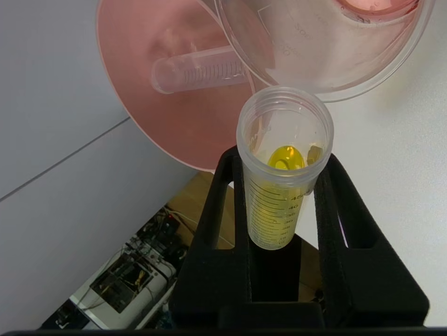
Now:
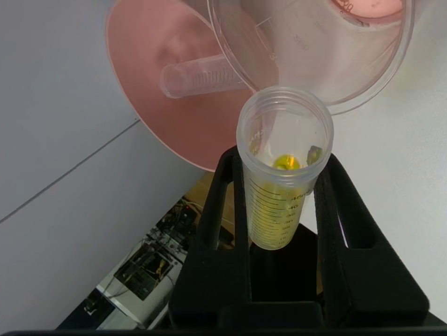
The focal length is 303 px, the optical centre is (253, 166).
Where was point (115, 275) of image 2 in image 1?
[91, 286]
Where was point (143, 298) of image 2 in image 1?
[119, 310]
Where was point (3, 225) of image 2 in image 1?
out of view
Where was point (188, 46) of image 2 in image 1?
[181, 40]
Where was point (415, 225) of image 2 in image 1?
[408, 231]
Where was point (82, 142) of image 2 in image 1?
[63, 140]
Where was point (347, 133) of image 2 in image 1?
[342, 135]
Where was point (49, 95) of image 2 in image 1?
[31, 87]
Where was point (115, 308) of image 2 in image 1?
[89, 321]
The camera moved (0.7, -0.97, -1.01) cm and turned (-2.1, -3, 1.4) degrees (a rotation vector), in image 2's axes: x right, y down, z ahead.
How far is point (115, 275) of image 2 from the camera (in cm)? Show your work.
Same point in image 1: (91, 286)
Lens distortion: small
Without the rotation = (91, 286) rotated by (2.1, 3, -1.4) degrees = (116, 274)
Shift in x = 116 - 115 = 1 px, too small to triangulate
Depth ≈ 243.0 cm
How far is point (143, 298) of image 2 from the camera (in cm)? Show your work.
Same point in image 1: (119, 310)
Lens distortion: small
Without the rotation = (119, 310) rotated by (2.1, 3, -1.4) degrees = (143, 297)
Shift in y = 297 - 298 = -1 px, too small to triangulate
Depth ≈ 237.5 cm
